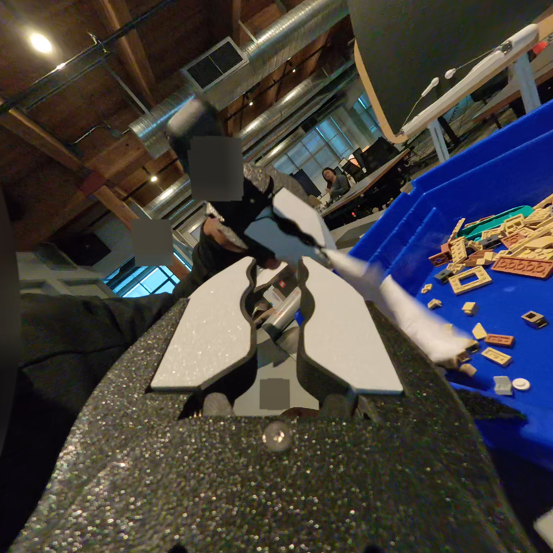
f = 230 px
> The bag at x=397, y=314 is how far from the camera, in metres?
0.173 m
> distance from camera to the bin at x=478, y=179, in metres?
0.284 m
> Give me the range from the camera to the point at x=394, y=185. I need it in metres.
2.610 m
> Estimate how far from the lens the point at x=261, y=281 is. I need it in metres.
0.761 m
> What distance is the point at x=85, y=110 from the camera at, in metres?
2.668 m
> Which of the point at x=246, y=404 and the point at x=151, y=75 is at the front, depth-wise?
The point at x=246, y=404
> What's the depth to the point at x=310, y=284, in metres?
0.103 m
